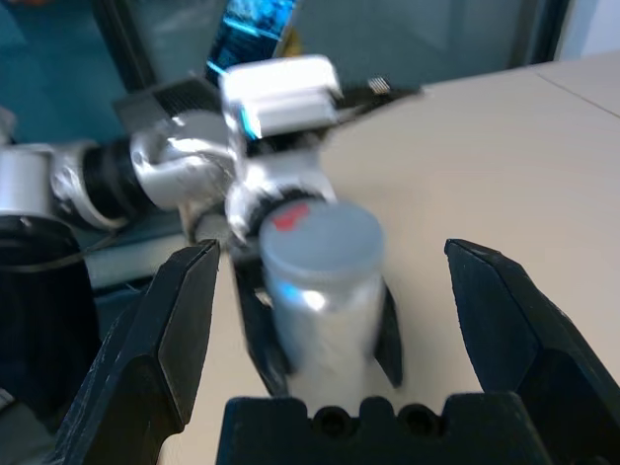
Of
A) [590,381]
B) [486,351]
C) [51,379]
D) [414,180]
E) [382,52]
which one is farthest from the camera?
[382,52]

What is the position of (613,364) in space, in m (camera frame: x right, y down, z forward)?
(0.217, 0.095, 0.280)

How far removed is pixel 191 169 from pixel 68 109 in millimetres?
1271

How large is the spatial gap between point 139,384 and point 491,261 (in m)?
0.09

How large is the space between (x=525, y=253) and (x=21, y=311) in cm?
96.0

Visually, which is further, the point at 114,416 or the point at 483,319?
the point at 483,319

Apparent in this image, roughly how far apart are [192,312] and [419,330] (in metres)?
0.26

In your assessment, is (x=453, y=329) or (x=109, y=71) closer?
(x=453, y=329)

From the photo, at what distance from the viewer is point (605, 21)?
135.1 centimetres

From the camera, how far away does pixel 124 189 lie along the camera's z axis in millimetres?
264

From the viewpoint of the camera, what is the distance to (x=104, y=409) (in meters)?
0.07

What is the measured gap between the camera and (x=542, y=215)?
419 mm

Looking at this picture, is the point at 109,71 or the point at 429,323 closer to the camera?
the point at 429,323

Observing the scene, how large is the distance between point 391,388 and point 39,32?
139.4cm

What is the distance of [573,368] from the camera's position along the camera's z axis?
7.2 cm

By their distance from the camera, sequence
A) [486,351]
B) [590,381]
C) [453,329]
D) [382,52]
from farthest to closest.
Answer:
[382,52], [453,329], [486,351], [590,381]

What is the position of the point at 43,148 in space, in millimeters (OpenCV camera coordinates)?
(-206, -65, 294)

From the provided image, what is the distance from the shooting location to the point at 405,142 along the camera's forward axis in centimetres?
59.0

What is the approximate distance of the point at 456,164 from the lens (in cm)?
52.3

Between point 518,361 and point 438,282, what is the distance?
0.29 m

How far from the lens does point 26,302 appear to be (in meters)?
0.83

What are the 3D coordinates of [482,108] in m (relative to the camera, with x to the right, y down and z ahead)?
(0.290, -0.210, 0.657)

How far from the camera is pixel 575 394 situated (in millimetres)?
71
